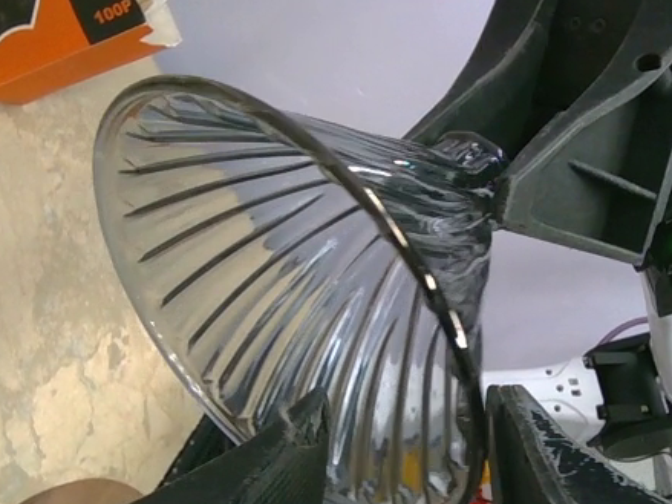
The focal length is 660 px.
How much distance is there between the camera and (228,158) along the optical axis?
157 mm

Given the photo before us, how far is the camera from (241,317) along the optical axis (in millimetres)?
175

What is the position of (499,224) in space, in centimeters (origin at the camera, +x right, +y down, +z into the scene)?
(4.4, -0.7, 17.1)

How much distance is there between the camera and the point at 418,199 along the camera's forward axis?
15.5 cm

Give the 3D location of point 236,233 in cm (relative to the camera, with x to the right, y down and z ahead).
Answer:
(-2.3, -0.4, 16.9)

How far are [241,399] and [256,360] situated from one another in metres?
0.011

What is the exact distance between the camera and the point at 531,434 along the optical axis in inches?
4.17

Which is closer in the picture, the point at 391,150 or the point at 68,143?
the point at 391,150

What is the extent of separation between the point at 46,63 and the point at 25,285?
0.486 feet

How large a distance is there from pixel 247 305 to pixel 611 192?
12.2cm

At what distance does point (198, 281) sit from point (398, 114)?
58.6cm

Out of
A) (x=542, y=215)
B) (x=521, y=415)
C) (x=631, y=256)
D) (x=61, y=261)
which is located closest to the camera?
(x=521, y=415)

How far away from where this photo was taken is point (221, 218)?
0.551ft

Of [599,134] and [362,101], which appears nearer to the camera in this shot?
[599,134]

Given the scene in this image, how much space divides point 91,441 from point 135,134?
0.386 meters

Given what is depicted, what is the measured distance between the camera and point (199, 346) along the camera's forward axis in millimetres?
178

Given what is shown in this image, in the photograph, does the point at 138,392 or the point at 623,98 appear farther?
the point at 138,392

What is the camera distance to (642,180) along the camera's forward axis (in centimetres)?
21.4

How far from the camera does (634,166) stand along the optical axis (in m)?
0.216

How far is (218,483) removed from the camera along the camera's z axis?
0.304 ft

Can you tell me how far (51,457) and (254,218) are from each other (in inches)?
14.10

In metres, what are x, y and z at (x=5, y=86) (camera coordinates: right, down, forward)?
(-0.218, -0.110, 0.494)

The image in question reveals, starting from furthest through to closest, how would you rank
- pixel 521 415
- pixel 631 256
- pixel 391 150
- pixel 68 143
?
pixel 68 143, pixel 631 256, pixel 391 150, pixel 521 415
